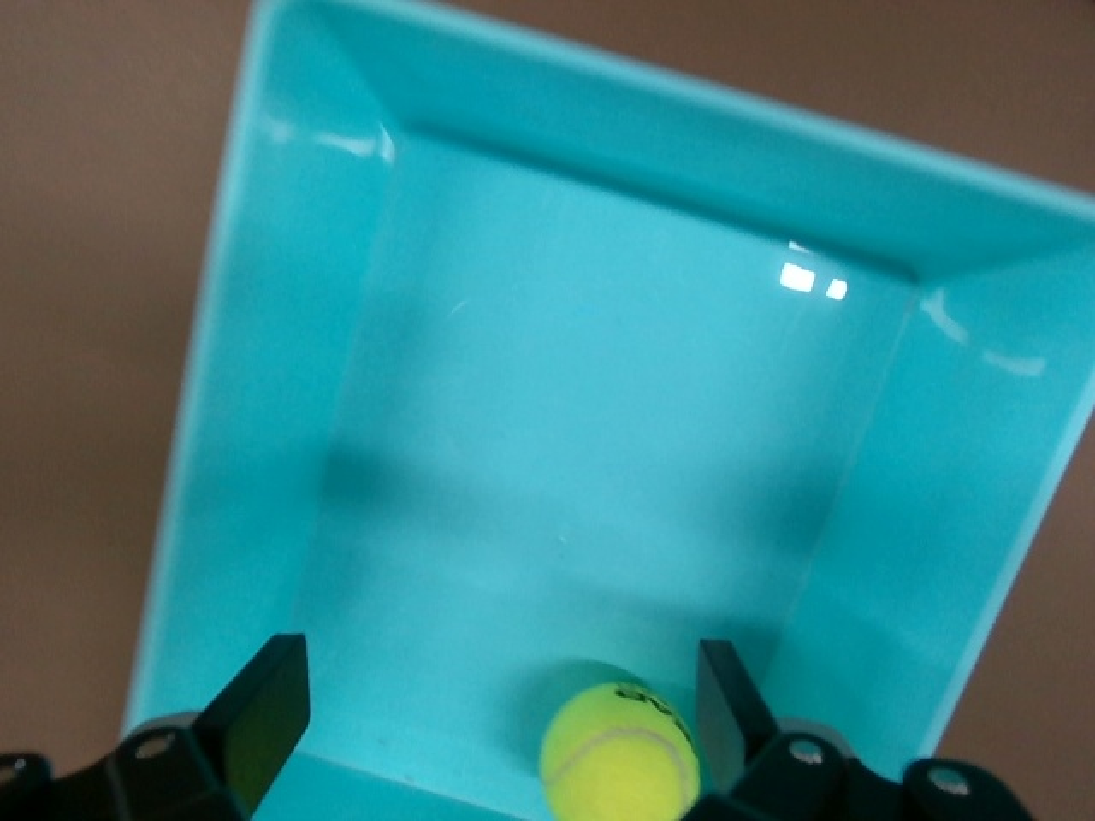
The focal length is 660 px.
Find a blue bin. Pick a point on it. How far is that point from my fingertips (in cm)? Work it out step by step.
Where the fingertips would meet: pixel (508, 654), depth ≈ 16.4 cm
Blue bin: pixel (276, 394), depth ≈ 23.8 cm
Forward = object depth - fingertip depth = 23.8 - 16.4 = 7.4 cm
Right of the fingertips ≈ -8.9 cm
Down from the fingertips ≈ -6.7 cm
Distance = √(forward² + right² + down²) = √(7.4² + (-8.9)² + (-6.7)²) = 13.4 cm
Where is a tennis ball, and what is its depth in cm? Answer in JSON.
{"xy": [620, 750], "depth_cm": 23.9}
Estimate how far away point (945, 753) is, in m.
0.287
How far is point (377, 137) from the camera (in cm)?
25.1
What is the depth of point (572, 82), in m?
0.197
